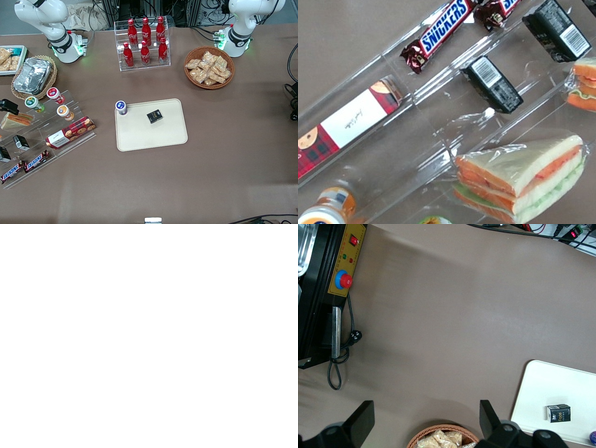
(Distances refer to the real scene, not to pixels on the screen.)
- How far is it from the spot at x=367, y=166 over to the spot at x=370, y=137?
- 1.9 inches
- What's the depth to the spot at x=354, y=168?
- 19.6 inches
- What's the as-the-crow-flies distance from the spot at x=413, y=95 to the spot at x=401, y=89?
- 0.8 inches
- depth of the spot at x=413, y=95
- 19.3 inches
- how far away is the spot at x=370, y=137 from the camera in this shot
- 19.5 inches
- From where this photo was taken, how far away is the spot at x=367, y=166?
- 19.6 inches
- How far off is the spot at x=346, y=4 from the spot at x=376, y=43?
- 2.8 inches
